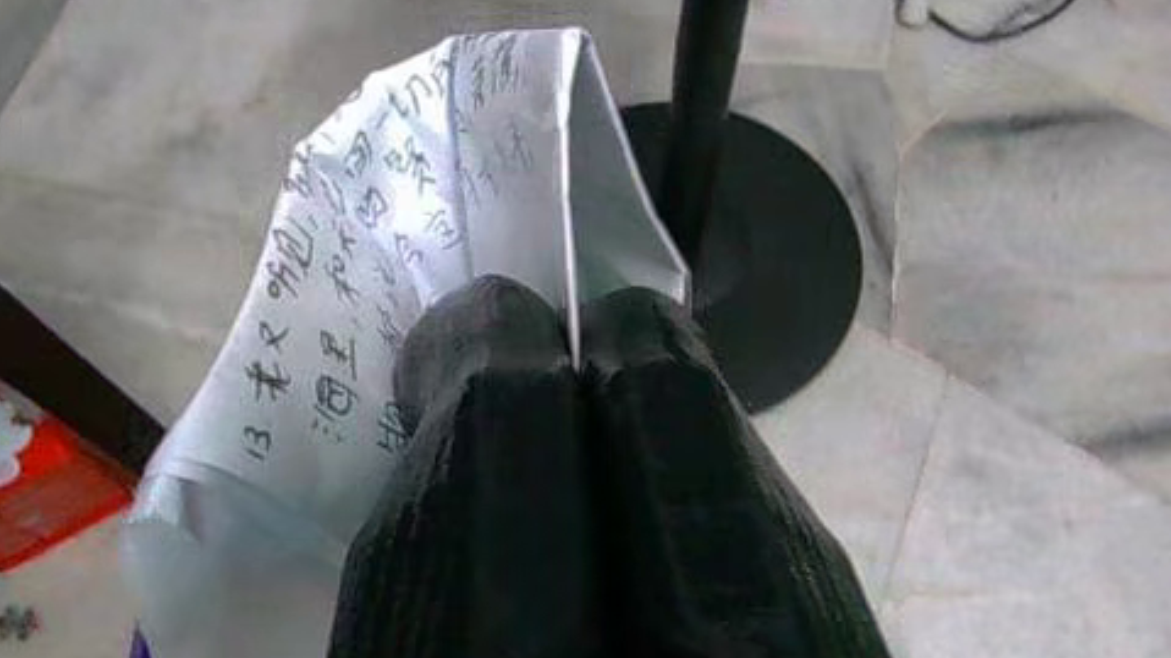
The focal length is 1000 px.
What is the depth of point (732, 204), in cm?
80.6
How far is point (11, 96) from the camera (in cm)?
95.1
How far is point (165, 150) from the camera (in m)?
0.907
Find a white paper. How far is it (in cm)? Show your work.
Location: (477, 160)
Edge pixels: (139, 607), (608, 94)
Span in pixels = √((608 - 139)² + (607 - 94)²) = 695 px
Actual span ≈ 7.4 cm
Distance = focal length · actual span / span in pixels = 1000 · 7.4 / 695 = 10.6 cm
